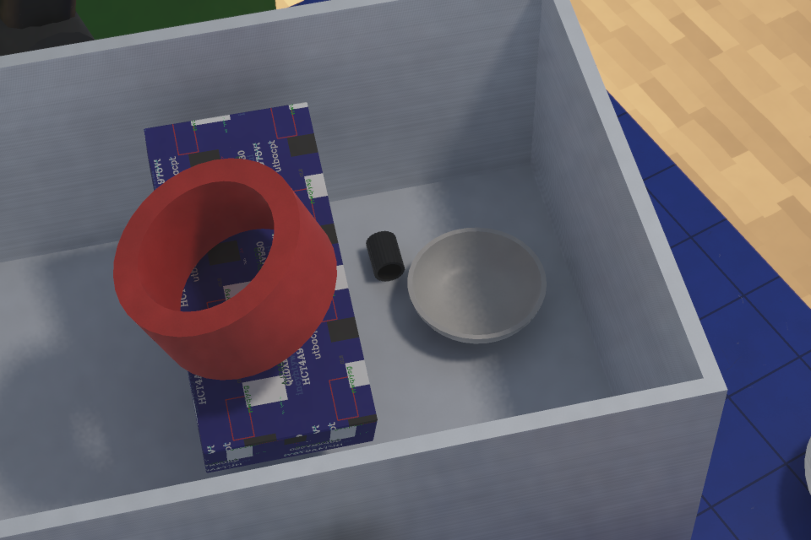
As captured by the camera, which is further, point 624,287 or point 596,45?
point 596,45

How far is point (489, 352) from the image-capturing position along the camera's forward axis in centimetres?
105.3

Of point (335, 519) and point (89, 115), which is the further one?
point (89, 115)

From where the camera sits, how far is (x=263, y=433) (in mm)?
923

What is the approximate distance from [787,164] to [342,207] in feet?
3.670

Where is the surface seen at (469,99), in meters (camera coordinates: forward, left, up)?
(1.076, -0.039, 0.104)

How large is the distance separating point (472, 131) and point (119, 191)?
0.724 feet

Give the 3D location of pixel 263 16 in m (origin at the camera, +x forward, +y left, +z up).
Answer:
(0.989, 0.079, 0.142)

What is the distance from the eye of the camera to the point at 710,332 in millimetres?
1063

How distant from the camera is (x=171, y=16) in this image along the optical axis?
1686mm

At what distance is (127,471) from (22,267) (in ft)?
0.546

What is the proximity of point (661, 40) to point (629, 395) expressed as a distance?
4.819 feet

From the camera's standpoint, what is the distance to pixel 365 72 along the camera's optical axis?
103.7cm

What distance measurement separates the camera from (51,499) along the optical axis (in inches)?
39.20

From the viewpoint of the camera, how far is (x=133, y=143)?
103.9 centimetres

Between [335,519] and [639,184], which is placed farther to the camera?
[639,184]

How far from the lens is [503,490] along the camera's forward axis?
86.5 centimetres
